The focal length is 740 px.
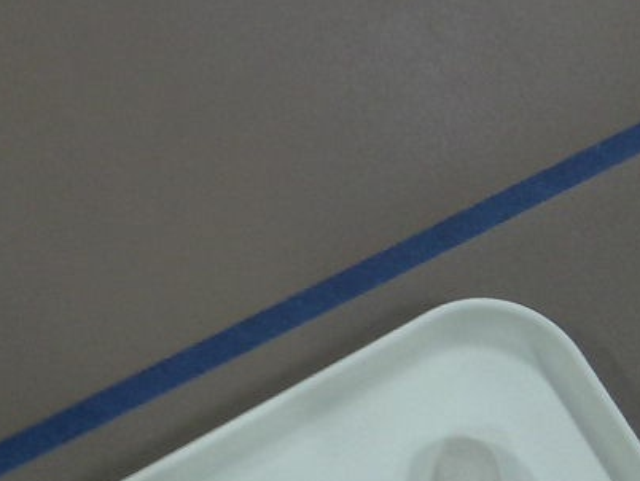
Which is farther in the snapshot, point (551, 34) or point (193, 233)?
point (551, 34)

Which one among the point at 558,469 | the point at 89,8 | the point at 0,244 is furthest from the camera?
the point at 89,8

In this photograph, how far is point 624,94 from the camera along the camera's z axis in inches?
10.42

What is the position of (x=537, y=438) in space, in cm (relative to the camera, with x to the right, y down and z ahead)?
(6.6, 6.0, 22.3)

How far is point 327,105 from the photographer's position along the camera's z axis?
0.260 m

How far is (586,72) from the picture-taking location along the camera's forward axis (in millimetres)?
267

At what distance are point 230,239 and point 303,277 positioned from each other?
0.090ft

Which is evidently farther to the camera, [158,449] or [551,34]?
[551,34]

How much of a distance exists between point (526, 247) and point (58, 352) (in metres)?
0.154

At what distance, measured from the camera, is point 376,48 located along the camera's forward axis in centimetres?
26.9

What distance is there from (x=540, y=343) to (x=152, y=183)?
0.136 metres

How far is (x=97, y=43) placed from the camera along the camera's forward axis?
0.874ft

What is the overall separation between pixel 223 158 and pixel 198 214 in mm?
22

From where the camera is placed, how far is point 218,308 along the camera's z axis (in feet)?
0.771

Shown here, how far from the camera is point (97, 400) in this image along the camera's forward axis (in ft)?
0.735

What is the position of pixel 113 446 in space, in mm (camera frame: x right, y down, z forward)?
(-62, 62, 220)

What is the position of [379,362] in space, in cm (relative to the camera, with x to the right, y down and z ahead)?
(1.8, 3.7, 22.6)

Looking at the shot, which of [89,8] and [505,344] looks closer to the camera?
[505,344]

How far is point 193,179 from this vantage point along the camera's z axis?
25.0cm

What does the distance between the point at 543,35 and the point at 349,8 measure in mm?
71

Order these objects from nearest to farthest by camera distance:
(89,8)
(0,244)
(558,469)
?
(558,469) < (0,244) < (89,8)

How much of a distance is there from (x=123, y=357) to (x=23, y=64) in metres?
0.112

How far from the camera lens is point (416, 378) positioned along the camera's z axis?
0.747 feet
